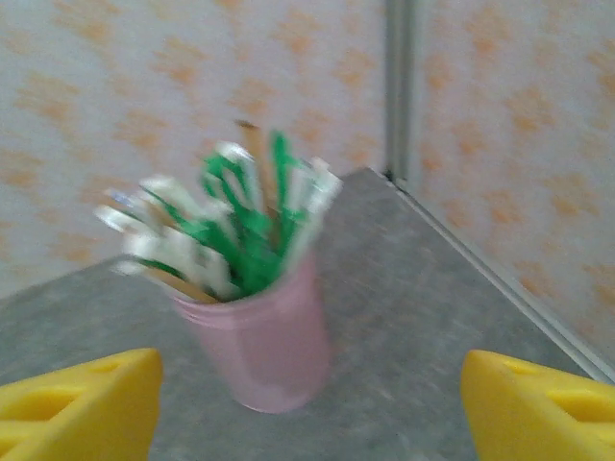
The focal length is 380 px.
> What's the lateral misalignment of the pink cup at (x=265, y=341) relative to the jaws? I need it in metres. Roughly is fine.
0.03 metres left, approximately.
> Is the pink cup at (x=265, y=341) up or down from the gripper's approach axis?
It's down.
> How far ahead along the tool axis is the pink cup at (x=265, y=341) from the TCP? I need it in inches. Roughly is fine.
5 inches or so.
